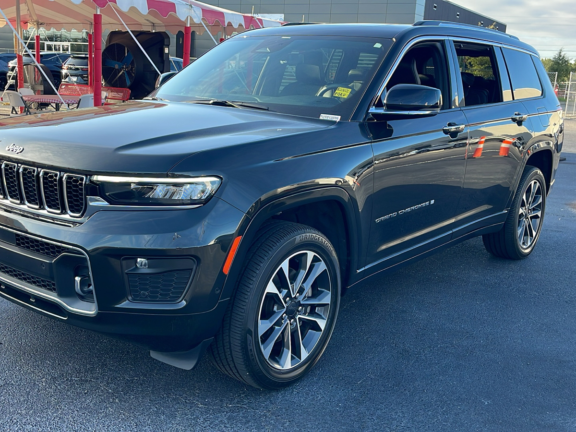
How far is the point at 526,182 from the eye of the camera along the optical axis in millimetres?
5347

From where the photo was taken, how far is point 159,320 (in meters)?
2.57

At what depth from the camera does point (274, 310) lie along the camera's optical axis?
3.03 meters

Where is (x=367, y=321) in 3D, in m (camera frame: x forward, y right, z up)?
(4.10, 0.52, -0.70)

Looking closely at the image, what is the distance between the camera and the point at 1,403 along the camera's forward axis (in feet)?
9.29

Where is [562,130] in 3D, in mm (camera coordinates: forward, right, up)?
(6000, 2604, 813)

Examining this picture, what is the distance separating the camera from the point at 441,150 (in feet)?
13.2

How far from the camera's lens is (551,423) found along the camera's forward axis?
3.04 m

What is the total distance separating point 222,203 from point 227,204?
0.07ft

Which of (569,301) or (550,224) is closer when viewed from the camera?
(569,301)

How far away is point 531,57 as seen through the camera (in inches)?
224

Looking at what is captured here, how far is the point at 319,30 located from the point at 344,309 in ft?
6.29

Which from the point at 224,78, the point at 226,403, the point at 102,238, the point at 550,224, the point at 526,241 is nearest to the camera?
the point at 102,238

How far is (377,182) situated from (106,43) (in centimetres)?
1379

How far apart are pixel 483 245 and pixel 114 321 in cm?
445

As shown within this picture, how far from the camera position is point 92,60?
57.6 ft

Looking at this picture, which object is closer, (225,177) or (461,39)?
(225,177)

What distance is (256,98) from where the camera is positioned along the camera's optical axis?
385cm

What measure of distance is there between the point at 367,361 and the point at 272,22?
14409 millimetres

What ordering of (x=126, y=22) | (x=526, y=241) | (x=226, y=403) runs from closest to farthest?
1. (x=226, y=403)
2. (x=526, y=241)
3. (x=126, y=22)

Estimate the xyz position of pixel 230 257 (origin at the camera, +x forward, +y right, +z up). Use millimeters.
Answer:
(2614, -246, -176)

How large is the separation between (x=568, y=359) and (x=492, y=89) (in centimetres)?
221

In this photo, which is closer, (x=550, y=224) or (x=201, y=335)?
(x=201, y=335)
